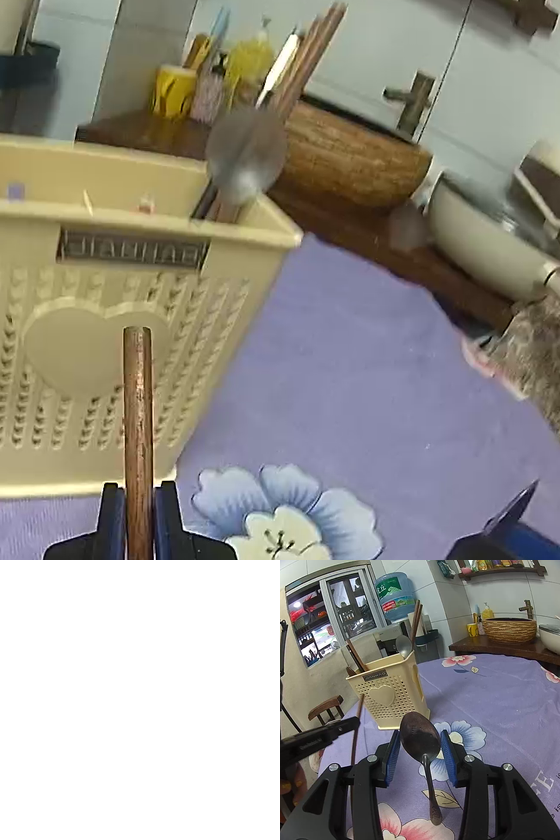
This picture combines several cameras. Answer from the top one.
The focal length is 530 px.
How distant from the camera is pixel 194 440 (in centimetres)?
30.2

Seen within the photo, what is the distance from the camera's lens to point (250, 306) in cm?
21.2

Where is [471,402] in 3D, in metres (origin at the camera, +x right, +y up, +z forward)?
(0.189, -0.108, 0.479)

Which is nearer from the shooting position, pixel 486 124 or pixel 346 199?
pixel 346 199

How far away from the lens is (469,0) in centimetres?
106.0

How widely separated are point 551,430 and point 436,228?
17.74 inches

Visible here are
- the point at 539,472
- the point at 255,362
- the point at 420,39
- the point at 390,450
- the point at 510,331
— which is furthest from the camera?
the point at 420,39

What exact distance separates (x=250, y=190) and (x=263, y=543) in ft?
0.590

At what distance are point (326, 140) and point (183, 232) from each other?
0.682m

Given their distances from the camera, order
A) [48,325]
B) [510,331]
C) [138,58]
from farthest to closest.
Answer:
1. [138,58]
2. [510,331]
3. [48,325]

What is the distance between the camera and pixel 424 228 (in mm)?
1029

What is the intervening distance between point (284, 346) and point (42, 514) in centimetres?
25.4

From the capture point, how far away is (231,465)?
0.977 ft

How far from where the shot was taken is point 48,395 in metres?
0.192

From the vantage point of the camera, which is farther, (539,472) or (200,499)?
(539,472)

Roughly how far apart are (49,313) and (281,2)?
3.826ft

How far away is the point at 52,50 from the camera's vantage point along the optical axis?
2.530 ft

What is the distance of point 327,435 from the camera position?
357mm

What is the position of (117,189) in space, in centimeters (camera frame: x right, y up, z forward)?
(-7.1, 4.2, 22.7)

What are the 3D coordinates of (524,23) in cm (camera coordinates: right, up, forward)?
(60.1, 59.8, 103.0)

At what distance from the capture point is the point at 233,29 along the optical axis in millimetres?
1156

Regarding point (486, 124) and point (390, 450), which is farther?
point (486, 124)

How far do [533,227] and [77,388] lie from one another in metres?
0.849
